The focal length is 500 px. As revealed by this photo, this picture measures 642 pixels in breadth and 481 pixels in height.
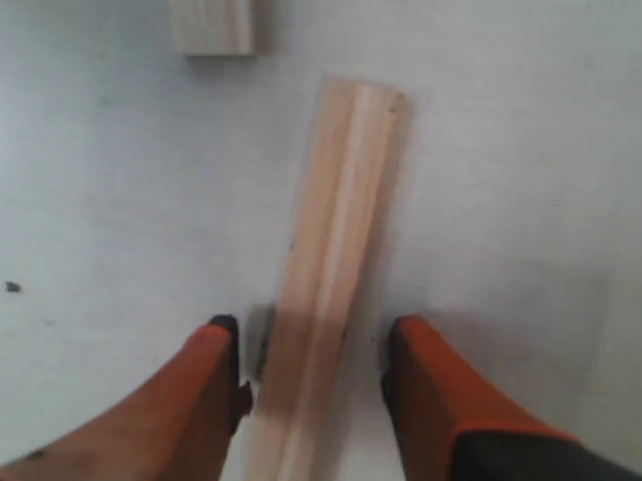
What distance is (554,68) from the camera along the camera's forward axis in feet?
0.362

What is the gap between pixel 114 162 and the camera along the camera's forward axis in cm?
12.0

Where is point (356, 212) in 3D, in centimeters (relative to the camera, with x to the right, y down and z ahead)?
(0.8, -0.7, 11.6)

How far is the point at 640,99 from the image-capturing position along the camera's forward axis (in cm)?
11.1

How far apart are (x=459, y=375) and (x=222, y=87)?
8.0 cm

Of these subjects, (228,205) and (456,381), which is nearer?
(456,381)

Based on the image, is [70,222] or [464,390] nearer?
[464,390]

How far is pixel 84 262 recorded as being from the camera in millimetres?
127

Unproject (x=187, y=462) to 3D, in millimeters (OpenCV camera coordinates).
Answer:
(-20, 33, 75)

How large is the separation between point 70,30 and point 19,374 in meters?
0.090

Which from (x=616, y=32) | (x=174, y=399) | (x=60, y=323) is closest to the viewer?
(x=174, y=399)

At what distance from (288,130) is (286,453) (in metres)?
0.083

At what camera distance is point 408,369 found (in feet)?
0.333

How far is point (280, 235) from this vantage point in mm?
123

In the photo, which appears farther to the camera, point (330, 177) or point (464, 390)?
point (330, 177)

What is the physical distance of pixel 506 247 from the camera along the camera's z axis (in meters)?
0.121

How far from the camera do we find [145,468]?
0.061 m

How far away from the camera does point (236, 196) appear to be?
0.121 m

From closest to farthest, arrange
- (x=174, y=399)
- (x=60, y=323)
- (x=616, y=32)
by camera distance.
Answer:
(x=174, y=399) → (x=616, y=32) → (x=60, y=323)

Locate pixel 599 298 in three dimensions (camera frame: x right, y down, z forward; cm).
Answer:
(6.8, 1.4, 12.3)

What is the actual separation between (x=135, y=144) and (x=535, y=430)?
101mm

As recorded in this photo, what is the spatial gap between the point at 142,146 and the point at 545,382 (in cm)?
11.6

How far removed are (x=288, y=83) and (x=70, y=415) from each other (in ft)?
0.348
